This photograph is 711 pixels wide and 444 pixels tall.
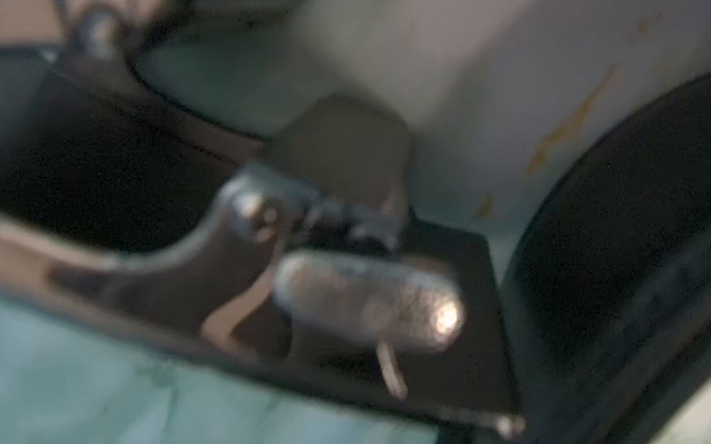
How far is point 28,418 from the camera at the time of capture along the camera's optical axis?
0.11 m

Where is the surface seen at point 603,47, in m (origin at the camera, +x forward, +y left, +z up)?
(0.075, -0.034, 0.022)

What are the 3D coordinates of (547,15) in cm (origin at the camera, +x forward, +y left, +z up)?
(7.5, -2.6, 2.6)

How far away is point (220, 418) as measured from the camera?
4.18 inches

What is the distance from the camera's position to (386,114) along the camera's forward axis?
0.08 metres

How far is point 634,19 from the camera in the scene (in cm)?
7.3

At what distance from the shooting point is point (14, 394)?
4.31 inches

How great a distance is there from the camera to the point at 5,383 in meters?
0.11

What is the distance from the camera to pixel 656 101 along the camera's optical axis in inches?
3.00

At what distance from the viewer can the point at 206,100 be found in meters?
0.09

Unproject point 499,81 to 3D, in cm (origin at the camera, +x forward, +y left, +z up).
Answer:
(7.9, -2.0, 1.8)

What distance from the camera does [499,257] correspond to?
9.0 cm
